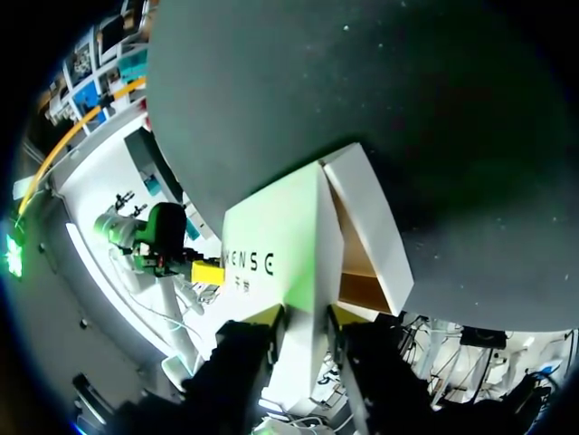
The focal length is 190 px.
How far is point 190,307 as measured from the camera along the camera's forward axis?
1336 mm

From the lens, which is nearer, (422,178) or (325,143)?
(422,178)

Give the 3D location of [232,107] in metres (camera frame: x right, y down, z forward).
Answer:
(-0.074, -0.133, 0.161)

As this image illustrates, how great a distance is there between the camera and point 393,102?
78 millimetres

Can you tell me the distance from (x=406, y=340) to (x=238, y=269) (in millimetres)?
1438

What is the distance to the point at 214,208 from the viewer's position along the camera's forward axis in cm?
45.1

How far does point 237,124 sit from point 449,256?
0.784ft

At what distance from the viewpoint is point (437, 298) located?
14.5 centimetres

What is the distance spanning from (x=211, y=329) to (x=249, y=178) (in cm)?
330.7

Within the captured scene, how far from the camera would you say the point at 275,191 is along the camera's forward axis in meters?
0.137

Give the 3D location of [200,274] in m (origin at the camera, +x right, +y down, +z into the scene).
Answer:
(-0.149, 0.061, 0.243)

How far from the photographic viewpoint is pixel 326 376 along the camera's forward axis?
1.938 metres

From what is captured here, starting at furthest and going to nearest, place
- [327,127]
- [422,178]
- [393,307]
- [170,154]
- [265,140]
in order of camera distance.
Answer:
[170,154]
[265,140]
[393,307]
[327,127]
[422,178]

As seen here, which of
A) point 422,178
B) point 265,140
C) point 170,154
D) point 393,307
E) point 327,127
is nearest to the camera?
point 422,178

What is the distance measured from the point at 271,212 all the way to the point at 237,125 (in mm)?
120

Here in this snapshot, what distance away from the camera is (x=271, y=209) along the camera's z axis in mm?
141

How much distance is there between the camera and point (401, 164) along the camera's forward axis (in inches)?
3.98

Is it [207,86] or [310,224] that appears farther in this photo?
[207,86]

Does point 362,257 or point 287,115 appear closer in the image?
point 287,115

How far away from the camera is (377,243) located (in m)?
0.120

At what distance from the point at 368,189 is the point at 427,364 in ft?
3.316

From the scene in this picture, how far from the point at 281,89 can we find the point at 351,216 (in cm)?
11.0

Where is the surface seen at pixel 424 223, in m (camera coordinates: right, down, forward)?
(0.087, -0.006, 0.114)
